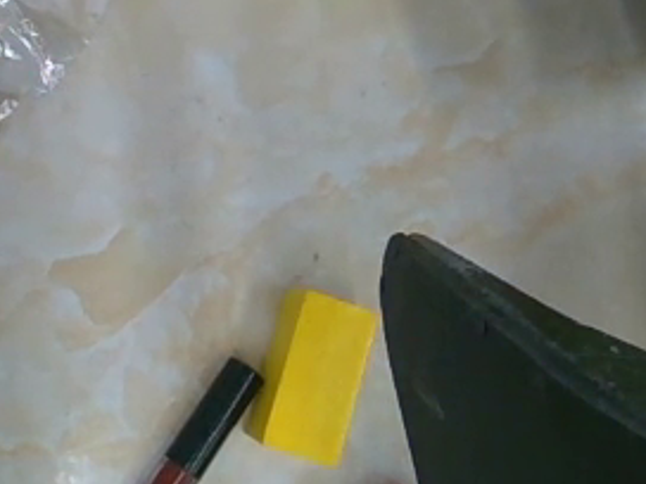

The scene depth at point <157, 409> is 34.0 cm.
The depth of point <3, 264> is 32.6 cm.
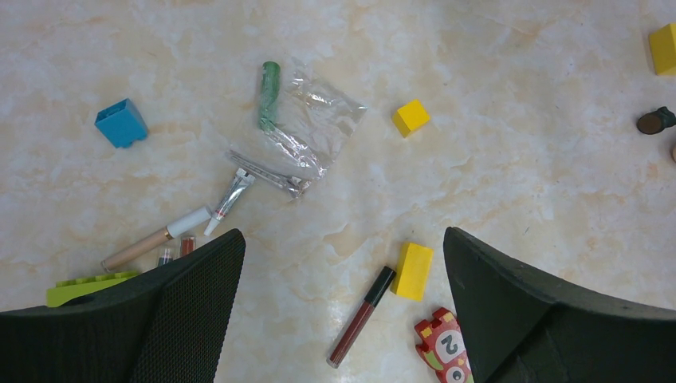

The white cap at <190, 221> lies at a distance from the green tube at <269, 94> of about 14.4 cm.
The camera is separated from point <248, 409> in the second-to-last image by 34.6 cm.
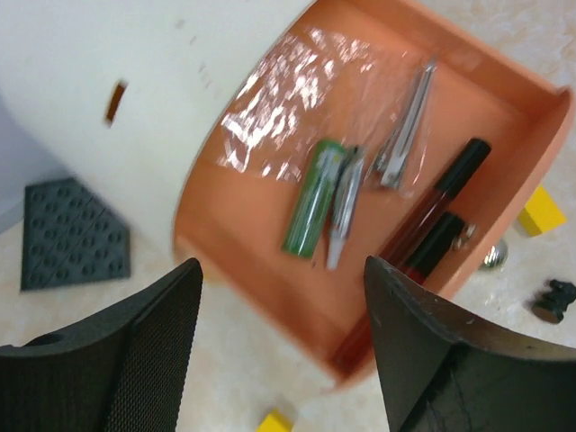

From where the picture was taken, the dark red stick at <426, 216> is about 21.5 cm away.
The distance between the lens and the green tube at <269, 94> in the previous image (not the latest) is 34.1 cm.
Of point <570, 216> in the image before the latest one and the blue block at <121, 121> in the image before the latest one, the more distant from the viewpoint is point <570, 216> in the image before the latest one.
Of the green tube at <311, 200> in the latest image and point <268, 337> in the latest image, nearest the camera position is the green tube at <311, 200> in the latest image.
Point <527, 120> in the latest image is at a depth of 22.4 cm.
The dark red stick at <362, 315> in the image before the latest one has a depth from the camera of 32.0 cm.
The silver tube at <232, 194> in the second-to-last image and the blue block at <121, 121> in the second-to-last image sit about 12.0 cm from each other.
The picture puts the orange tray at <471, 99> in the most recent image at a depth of 23.0 cm.
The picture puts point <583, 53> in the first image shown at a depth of 38.9 cm.
